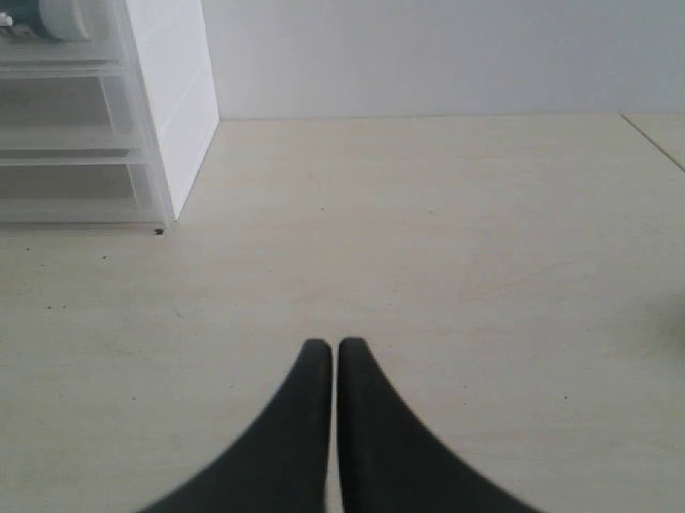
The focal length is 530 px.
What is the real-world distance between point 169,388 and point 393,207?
264 mm

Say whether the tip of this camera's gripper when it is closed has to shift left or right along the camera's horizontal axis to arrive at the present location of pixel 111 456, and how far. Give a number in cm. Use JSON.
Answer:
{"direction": "left", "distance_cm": 12.6}

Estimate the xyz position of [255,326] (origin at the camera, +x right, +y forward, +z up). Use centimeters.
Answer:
(-6.1, 37.6, -6.6)

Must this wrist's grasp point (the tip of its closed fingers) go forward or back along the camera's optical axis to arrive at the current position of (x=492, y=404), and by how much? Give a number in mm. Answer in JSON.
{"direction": "forward", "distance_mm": 200}

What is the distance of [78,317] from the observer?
0.385m

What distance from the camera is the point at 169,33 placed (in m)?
0.473

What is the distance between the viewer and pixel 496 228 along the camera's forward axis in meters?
0.474

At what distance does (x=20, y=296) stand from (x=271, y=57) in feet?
1.226

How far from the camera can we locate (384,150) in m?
0.606

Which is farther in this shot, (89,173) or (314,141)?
(314,141)

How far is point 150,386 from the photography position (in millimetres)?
334

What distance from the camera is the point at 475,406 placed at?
12.54 inches

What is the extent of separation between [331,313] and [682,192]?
14.87 inches

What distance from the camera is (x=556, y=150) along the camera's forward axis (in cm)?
60.1

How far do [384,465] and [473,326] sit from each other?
1.044 feet

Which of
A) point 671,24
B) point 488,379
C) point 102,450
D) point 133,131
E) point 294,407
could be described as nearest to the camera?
point 294,407

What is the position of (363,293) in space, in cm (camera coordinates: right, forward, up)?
(1.7, 40.3, -4.5)

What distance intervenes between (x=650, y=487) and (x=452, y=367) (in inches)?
4.73

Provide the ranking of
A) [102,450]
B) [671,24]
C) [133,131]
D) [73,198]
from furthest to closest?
[671,24]
[73,198]
[133,131]
[102,450]

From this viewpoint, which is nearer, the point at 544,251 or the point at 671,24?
the point at 544,251

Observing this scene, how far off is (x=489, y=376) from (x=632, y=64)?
0.484 m

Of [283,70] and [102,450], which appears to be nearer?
[102,450]

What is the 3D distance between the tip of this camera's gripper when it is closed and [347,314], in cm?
26.5

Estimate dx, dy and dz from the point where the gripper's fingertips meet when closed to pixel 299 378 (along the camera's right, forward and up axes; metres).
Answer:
(-0.007, -0.025, 0.006)

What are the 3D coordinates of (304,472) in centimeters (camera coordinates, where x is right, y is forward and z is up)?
(-0.5, 6.7, -3.0)

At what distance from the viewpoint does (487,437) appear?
30.2 cm

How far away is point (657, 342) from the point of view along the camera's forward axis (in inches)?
14.18
